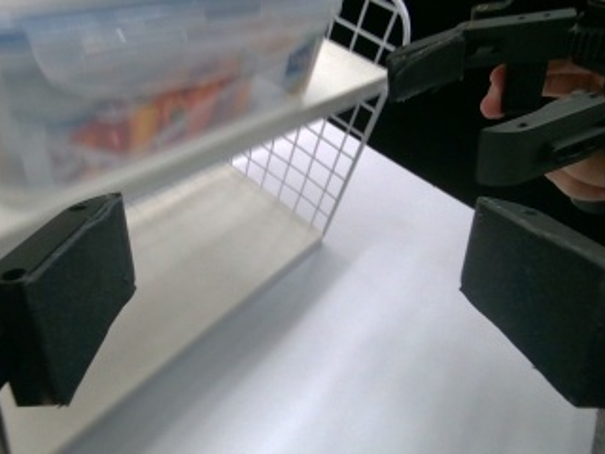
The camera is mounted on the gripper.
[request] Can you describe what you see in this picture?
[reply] A white two-level rack with a mesh side stands on a white surface, with a clear plastic container on its upper shelf, while a hand holds another black gripper at the upper right and your own black jaws show at the left and right edges.
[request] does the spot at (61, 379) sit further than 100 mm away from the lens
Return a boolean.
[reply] false
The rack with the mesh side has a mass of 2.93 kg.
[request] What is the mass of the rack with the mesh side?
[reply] The rack has a mass of 2.93 kg.
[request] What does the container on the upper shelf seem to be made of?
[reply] Clear plastic
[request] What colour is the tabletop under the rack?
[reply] The tabletop is white.
